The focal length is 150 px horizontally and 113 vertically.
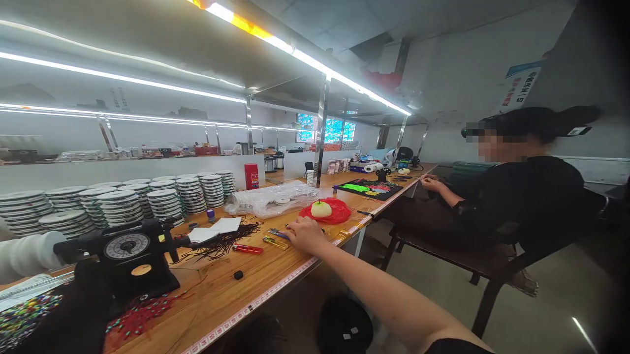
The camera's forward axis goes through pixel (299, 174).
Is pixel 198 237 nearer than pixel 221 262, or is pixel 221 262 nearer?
pixel 221 262

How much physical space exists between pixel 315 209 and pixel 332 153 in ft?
3.875

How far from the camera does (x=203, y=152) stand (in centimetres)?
286.0

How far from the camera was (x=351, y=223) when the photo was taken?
552 millimetres

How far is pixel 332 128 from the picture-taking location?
4140 millimetres

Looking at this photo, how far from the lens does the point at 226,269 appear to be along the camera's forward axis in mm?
335

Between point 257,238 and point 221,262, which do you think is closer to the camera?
point 221,262

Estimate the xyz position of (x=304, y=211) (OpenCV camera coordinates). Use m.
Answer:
(0.018, 0.189, 0.595)

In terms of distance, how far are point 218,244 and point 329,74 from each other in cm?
82.4

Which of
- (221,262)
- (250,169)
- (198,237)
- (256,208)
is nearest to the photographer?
(221,262)

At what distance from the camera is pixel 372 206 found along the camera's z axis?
0.689m

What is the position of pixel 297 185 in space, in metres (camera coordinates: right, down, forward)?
(-0.012, 0.073, 0.758)

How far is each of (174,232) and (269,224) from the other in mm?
290

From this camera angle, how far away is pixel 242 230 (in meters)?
0.481

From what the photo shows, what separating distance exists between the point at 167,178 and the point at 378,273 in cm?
75.1

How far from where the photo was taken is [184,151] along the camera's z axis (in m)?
2.601

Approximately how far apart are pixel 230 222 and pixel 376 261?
1162 millimetres

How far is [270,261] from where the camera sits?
358mm

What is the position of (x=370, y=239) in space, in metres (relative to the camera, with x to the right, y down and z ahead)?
(0.598, 0.730, 1.309)

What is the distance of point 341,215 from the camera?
57.1 cm

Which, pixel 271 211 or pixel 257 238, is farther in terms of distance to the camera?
pixel 271 211

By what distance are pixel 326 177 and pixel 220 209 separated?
116.7 centimetres

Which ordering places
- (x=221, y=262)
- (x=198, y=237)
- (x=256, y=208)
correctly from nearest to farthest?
1. (x=221, y=262)
2. (x=198, y=237)
3. (x=256, y=208)
